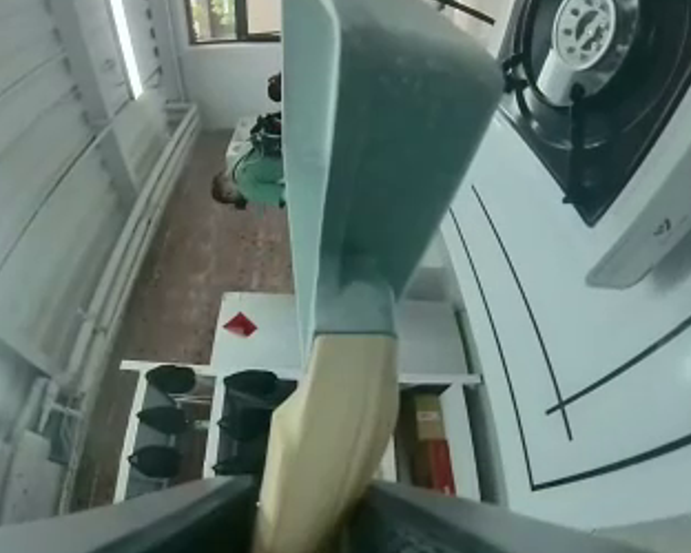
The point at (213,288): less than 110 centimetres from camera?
No
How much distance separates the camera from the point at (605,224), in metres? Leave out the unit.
0.18
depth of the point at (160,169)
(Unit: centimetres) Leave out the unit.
288
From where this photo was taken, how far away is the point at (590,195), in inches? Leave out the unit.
8
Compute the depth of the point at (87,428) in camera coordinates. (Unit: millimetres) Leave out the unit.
1634
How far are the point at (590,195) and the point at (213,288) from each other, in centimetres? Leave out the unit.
265
